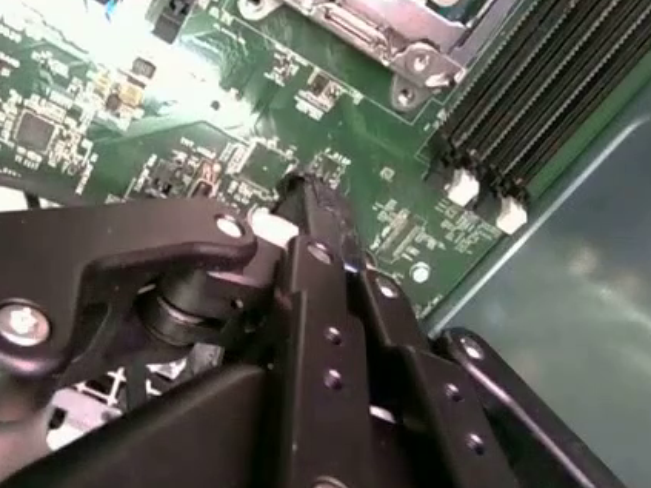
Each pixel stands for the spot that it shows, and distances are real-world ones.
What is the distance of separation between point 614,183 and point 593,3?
0.055 m

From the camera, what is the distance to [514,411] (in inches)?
4.45

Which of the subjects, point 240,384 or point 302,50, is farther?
point 302,50

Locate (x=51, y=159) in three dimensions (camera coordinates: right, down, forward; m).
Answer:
(-0.097, -0.030, 0.207)

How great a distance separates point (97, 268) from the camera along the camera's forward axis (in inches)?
3.43

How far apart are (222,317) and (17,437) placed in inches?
2.05

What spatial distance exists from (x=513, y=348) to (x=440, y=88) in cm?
8.8

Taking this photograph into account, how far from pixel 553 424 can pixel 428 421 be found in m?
0.036

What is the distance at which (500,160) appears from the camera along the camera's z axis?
21.2 cm

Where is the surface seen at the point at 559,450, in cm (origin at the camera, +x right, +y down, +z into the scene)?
(4.0, 3.5, 10.7)

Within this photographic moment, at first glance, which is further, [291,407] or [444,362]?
[444,362]

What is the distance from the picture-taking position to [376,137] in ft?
0.690

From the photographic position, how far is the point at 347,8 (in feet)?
0.599

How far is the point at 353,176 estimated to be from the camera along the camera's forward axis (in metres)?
0.217

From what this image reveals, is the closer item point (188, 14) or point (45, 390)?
point (45, 390)

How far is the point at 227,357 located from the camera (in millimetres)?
119

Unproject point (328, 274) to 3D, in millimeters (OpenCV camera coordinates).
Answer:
(0, 6, 119)

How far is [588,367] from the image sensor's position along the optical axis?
0.176 m

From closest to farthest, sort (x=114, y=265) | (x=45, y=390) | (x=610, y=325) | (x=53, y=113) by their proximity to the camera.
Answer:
(x=45, y=390) → (x=114, y=265) → (x=610, y=325) → (x=53, y=113)

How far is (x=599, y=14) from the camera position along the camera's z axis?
191mm

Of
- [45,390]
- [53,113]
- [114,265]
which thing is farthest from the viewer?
[53,113]

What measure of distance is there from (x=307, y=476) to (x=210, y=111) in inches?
6.15
